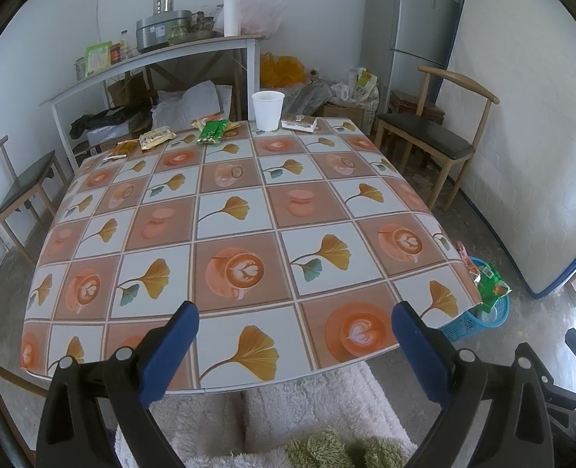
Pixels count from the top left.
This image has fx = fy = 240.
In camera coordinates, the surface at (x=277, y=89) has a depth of 148.9 cm.
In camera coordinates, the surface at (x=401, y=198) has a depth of 34.1 cm.
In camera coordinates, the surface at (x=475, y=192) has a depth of 109.3 cm.
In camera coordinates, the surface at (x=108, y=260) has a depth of 24.0 cm.
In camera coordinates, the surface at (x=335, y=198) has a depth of 33.5 cm.
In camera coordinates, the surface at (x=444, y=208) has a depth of 107.8 cm.
